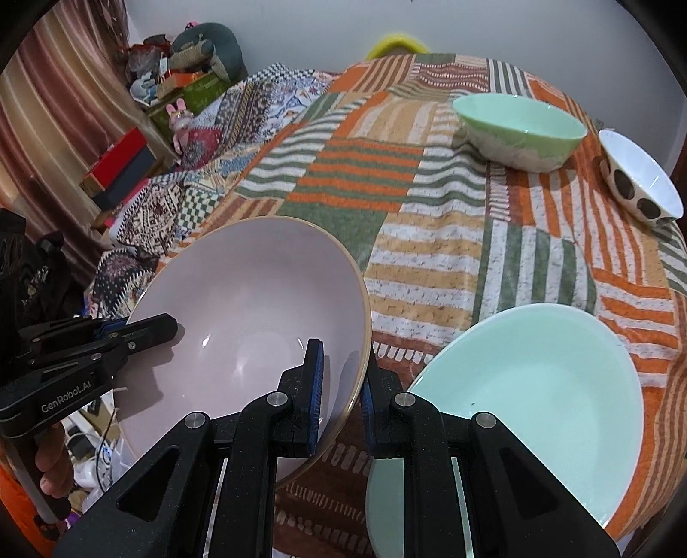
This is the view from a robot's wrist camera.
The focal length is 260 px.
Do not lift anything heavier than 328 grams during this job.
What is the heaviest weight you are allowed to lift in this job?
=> 328 grams
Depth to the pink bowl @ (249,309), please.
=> 17 cm
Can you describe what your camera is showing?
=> Several bowls are on or above a bed with a striped patchwork cover, with black grippers around a pink bowl in front and a curtain and clutter in the background.
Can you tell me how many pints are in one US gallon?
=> There are 8 pints in one US gallon.
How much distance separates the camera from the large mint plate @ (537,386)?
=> 11 cm
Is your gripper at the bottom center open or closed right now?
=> It is partly open, with a gap between its two jaws.
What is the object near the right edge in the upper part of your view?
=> A white bowl with dark spots
